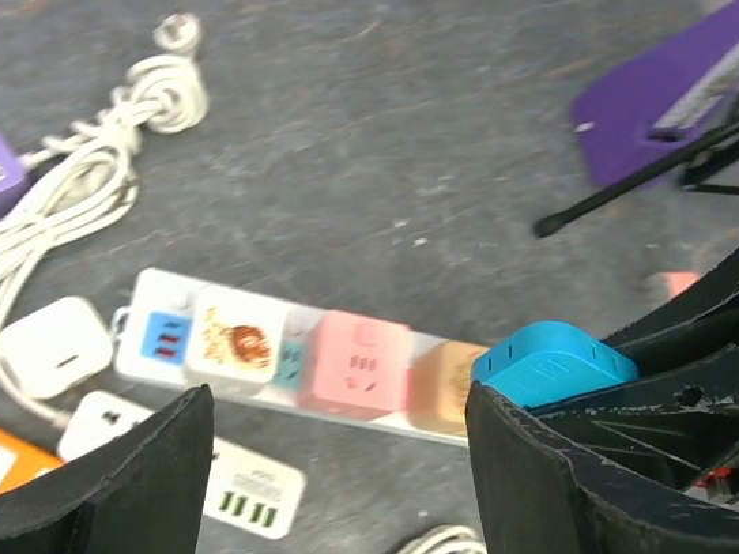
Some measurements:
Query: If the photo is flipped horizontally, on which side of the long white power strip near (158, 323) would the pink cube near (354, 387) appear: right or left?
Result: left
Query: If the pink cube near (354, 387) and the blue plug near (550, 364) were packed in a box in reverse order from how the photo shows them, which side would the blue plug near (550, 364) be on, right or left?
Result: left
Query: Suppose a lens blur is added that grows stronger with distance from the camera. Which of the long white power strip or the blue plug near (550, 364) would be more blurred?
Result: the long white power strip
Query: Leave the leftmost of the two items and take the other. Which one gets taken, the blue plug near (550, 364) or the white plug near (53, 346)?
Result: the blue plug
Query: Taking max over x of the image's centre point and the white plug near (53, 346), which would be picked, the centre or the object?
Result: the centre
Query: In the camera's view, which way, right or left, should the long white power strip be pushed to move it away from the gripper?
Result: left
